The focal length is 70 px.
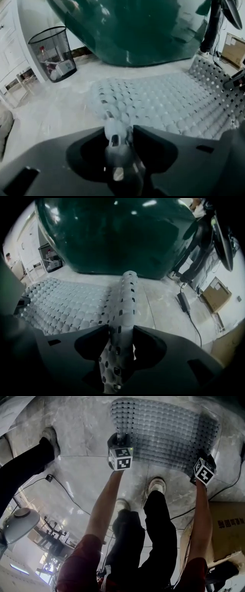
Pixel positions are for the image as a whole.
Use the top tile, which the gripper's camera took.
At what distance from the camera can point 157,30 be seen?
7.87 inches

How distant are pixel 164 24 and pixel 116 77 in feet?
0.966

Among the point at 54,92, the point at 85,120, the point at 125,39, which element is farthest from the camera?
the point at 54,92

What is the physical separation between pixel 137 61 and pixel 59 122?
1.234 ft

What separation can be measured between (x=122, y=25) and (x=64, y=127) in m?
0.360

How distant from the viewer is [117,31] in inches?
8.03

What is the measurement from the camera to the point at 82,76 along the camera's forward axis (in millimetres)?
342

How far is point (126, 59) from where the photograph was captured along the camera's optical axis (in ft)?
1.011

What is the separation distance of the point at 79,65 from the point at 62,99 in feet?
1.154

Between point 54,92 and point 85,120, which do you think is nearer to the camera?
point 85,120

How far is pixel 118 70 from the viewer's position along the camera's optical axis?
344 mm

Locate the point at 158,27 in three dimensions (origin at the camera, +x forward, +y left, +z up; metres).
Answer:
(0.192, -0.137, 0.259)

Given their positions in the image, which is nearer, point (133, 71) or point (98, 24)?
point (98, 24)

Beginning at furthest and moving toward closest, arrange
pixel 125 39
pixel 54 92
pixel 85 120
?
pixel 54 92
pixel 125 39
pixel 85 120

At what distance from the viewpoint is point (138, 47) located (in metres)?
0.259

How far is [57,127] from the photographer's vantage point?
16.7 centimetres

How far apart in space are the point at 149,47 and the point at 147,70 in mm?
105

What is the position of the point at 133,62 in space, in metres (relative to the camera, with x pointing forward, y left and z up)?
(0.318, -0.050, 0.165)

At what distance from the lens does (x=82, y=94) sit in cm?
25.0

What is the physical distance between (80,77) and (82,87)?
0.335 ft

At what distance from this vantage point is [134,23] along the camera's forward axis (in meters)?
0.175

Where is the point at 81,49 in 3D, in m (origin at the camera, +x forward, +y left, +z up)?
(0.640, 0.443, 0.504)

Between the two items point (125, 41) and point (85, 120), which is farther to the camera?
point (125, 41)
